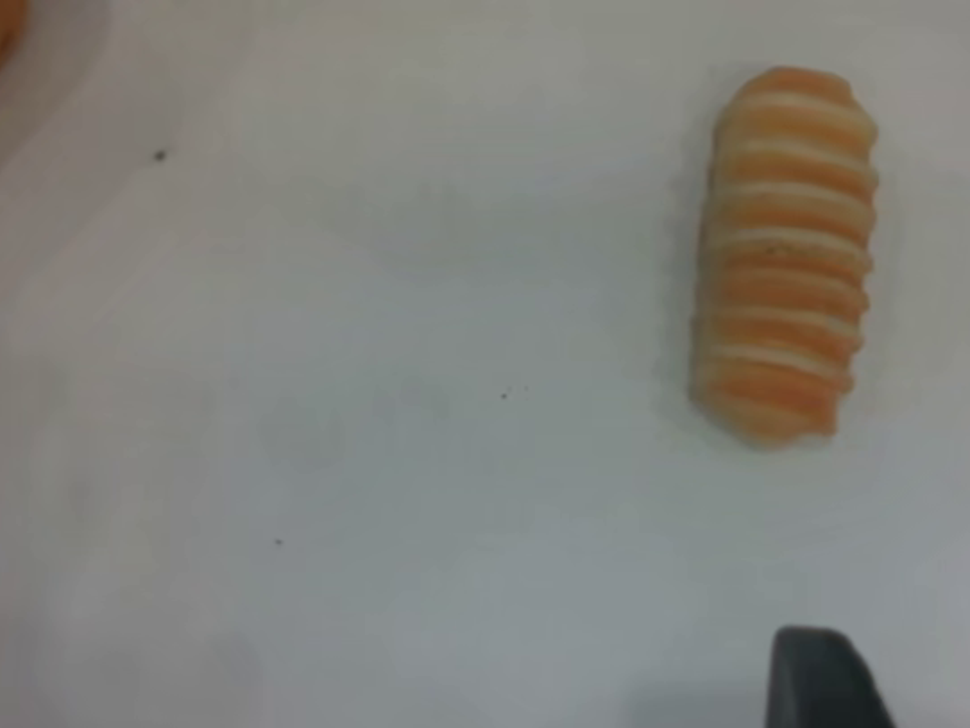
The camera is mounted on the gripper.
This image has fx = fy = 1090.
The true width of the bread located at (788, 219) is 6.3 centimetres.
